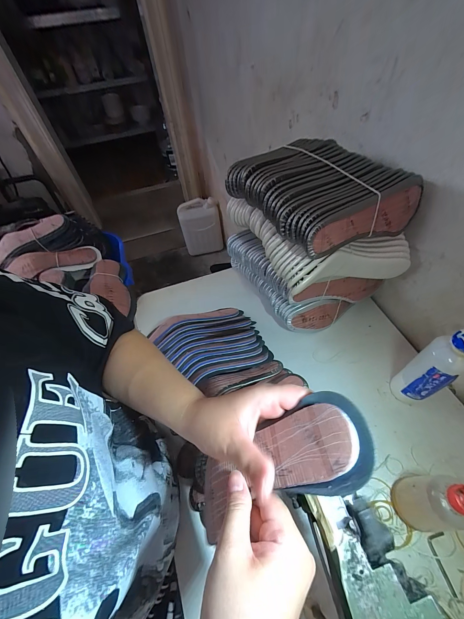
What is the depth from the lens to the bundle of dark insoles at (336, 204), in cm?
38.5
